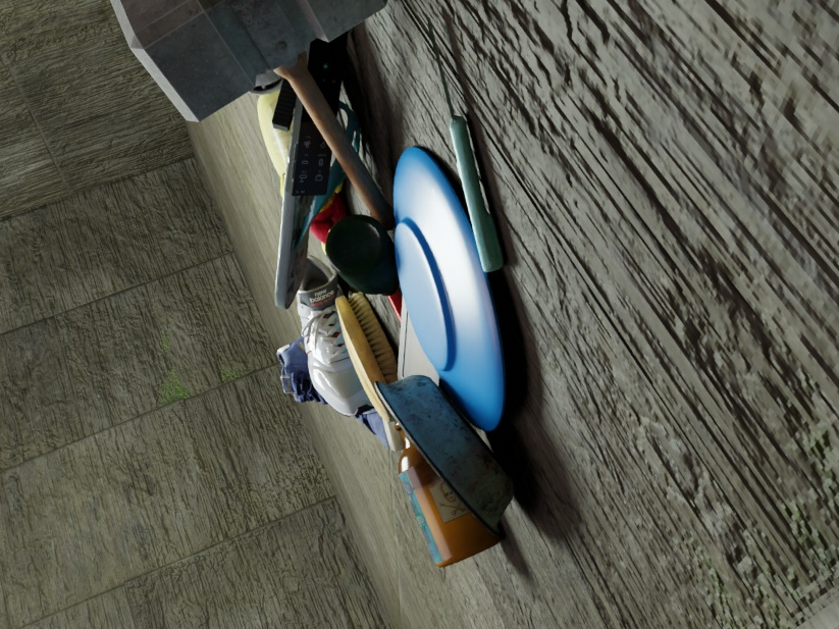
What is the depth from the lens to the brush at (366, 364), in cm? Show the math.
Edges: (340, 294), (390, 421)
True span across the line of sight ≈ 15.9 cm
Span in the image = √((390 - 340)² + (421 - 294)²) = 136 px
Focal length ≈ 940 px
Depth = focal length · true span / span in the image = 940 · 15.9 / 136 = 109.9 cm
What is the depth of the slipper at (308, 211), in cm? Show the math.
Edges: (342, 101), (279, 307)
True span across the line of sight ≈ 19.9 cm
Span in the image = √((342 - 279)² + (307 - 101)²) = 215 px
Depth = focal length · true span / span in the image = 940 · 19.9 / 215 = 87.0 cm
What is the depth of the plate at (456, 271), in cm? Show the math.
Edges: (409, 147), (479, 429)
True span across the line of sight ≈ 22.3 cm
Span in the image = √((479 - 409)² + (429 - 147)²) = 291 px
Depth = focal length · true span / span in the image = 940 · 22.3 / 291 = 72.0 cm
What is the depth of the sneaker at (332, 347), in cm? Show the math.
Edges: (307, 258), (348, 415)
True span across the line of sight ≈ 21.1 cm
Span in the image = √((348 - 307)² + (415 - 258)²) = 162 px
Depth = focal length · true span / span in the image = 940 · 21.1 / 162 = 122.4 cm
